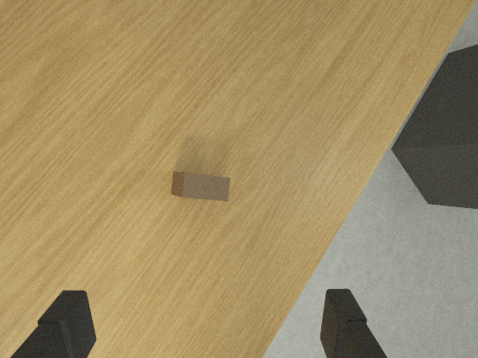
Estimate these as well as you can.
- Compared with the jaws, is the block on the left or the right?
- left
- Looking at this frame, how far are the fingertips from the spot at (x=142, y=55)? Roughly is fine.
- roughly 294mm
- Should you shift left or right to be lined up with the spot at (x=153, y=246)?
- left
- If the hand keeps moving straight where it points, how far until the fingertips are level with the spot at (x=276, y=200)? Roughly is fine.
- roughly 293mm
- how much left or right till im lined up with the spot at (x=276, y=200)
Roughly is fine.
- 73mm right
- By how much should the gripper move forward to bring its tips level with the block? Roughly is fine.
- roughly 205mm
